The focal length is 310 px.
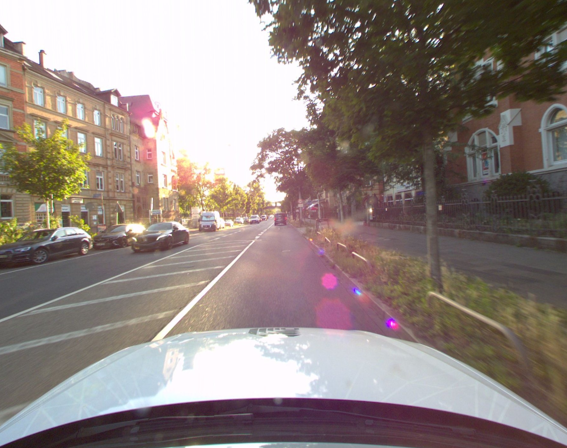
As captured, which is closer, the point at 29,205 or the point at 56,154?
the point at 56,154

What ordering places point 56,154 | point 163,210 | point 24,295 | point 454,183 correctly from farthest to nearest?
1. point 163,210
2. point 454,183
3. point 56,154
4. point 24,295

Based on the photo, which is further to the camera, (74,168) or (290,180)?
(290,180)

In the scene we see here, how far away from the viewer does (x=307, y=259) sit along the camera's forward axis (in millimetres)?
10604

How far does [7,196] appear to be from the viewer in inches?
1039

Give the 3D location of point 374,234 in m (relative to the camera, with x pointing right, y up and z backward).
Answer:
(4.81, -0.52, -16.80)

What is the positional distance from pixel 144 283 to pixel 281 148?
2928cm

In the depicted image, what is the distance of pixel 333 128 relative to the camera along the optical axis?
6152 mm

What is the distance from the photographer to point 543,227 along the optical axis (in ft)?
31.9

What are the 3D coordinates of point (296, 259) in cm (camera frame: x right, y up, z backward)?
(41, -116, -1060)

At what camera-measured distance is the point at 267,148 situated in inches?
1389

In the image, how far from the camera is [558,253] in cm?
739

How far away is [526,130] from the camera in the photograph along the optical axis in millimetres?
15657

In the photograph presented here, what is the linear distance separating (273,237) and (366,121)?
15858 mm

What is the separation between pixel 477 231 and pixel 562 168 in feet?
21.9

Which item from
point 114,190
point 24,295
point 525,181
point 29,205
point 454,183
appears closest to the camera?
point 24,295

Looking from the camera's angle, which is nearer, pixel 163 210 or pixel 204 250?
pixel 204 250

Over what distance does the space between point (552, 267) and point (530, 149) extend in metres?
12.5

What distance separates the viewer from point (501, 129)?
16475 millimetres

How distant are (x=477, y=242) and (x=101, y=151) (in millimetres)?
38397

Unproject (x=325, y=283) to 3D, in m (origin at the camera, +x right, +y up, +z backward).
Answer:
(0.88, -1.26, -6.77)

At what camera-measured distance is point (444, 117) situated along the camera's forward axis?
505 cm

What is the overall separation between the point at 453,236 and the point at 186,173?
57.0 metres
